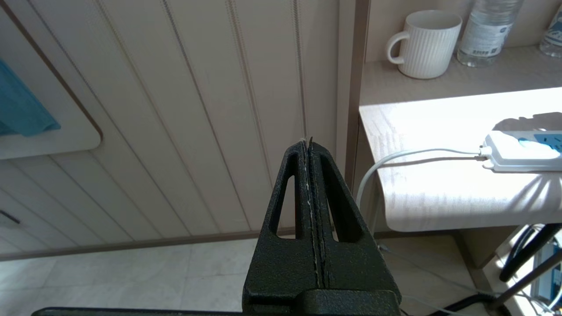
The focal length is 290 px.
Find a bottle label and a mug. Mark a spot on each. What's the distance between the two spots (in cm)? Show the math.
Bottle label: pixel (484, 37), depth ≈ 49.3 cm
Mug: pixel (428, 35), depth ≈ 46.9 cm
Gap in the image plane ≈ 11.1 cm
Depth gap = 49.3 − 46.9 = 2.4 cm
Straight-line distance = √(gap in the image plane² + depth gap²) = √(11.1² + 2.4²) = 11.4 cm
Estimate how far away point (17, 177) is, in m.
0.84
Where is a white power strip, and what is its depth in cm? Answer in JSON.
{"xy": [525, 150], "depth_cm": 36.1}
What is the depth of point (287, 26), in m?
0.56
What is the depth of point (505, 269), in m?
0.89
